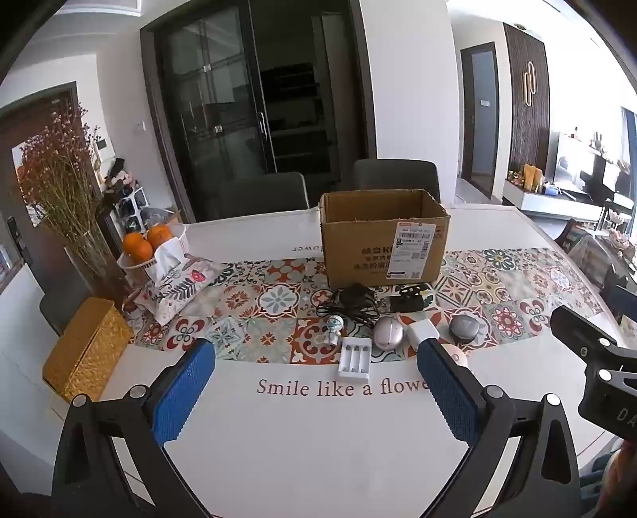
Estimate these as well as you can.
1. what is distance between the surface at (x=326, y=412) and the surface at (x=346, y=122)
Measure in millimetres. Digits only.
1768
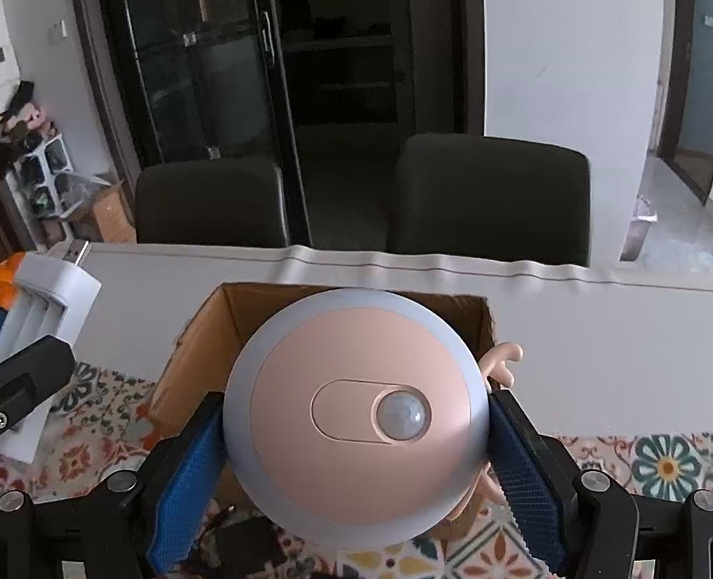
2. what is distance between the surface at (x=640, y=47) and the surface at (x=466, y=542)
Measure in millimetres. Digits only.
1430
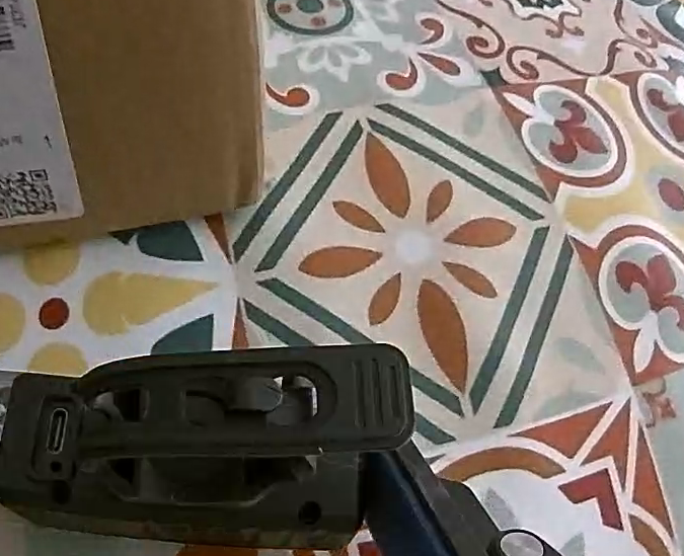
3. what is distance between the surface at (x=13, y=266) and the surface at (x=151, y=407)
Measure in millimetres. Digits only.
90
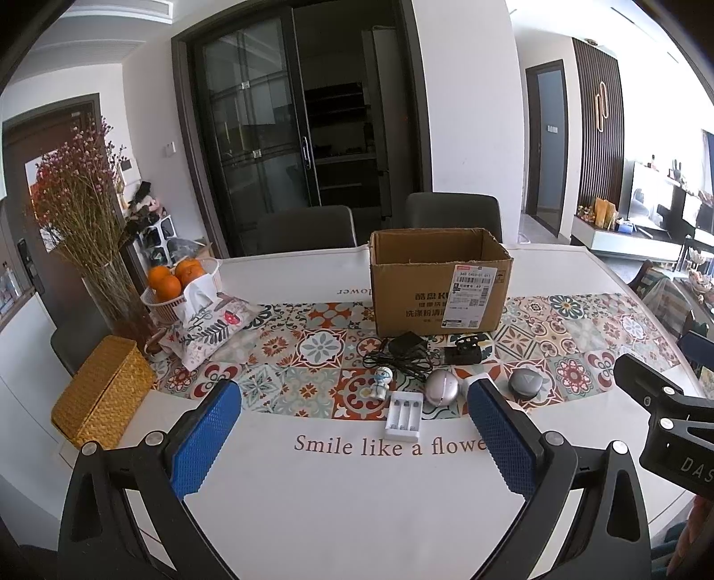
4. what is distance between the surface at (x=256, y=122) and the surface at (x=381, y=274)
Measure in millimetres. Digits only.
1662
